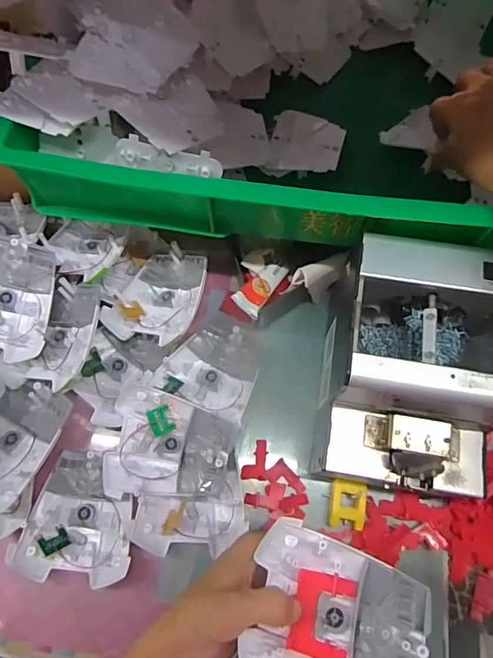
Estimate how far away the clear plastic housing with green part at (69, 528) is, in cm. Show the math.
Edge pixels: (93, 450), (93, 589)
True size ≈ 12.4 cm
Size in pixels = 589 − 450 = 139 px
Focal length ≈ 450 px
Distance = focal length × true size / size in pixels = 450 × 12.4 / 139 = 40.1 cm
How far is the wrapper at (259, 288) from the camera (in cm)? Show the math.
Edge pixels: (275, 264), (242, 311)
True size ≈ 5.5 cm
Size in pixels = √((275 − 242)² + (311 − 264)²) = 57 px
Distance = focal length × true size / size in pixels = 450 × 5.5 / 57 = 43.4 cm
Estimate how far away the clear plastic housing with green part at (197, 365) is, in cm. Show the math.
Edge pixels: (162, 360), (250, 397)
True size ≈ 9.4 cm
Size in pixels = √((250 − 162)² + (397 − 360)²) = 95 px
Distance = focal length × true size / size in pixels = 450 × 9.4 / 95 = 44.5 cm
